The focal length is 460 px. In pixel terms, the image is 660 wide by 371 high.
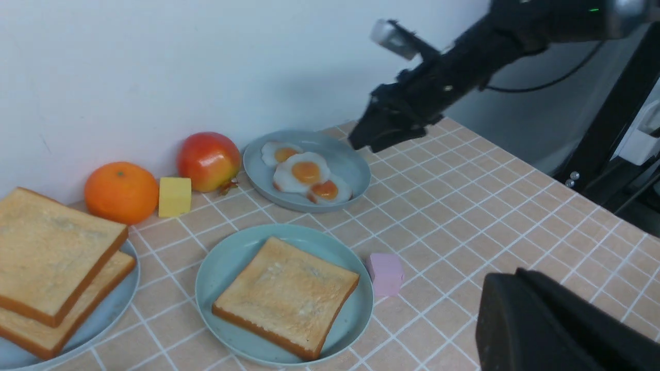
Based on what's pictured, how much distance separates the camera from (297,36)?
66.0 cm

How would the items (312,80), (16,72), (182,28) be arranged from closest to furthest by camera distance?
(16,72) → (182,28) → (312,80)

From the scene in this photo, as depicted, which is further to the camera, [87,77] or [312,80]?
[312,80]

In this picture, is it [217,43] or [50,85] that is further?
[217,43]

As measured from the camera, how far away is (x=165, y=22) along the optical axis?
51.4cm

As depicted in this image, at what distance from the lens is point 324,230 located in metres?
0.64

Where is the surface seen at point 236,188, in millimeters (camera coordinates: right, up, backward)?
(-141, 3, -678)

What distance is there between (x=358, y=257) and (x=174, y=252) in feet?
0.75

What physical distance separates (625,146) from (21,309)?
0.96m

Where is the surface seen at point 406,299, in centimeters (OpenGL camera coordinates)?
(8.8, -13.2, -56.5)

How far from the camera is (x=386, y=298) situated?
56.0 cm

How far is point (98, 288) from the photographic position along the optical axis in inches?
17.55

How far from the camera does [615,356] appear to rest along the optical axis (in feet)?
0.26

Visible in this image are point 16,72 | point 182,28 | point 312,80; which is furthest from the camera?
point 312,80

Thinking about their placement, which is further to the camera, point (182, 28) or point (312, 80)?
point (312, 80)

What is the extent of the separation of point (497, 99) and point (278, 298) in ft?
3.20

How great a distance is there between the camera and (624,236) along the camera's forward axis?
0.77m

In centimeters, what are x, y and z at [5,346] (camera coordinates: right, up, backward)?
(-28.8, -13.6, -40.8)

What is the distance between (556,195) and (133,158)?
27.68 inches

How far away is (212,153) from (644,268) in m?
0.66

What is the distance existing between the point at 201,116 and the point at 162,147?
65mm

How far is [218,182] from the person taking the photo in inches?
24.26

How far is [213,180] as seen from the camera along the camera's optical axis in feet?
1.99
